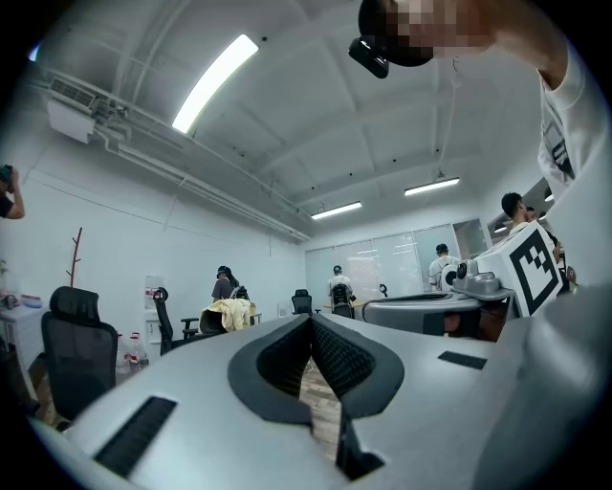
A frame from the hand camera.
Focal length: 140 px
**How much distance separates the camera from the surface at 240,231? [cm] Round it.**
approximately 303 cm

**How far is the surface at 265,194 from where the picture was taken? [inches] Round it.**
approximately 119 in

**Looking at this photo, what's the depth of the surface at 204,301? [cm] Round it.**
approximately 205 cm

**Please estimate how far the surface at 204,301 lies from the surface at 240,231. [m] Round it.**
approximately 1.62 m

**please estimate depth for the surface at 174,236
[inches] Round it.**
approximately 71 in

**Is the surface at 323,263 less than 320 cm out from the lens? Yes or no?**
no

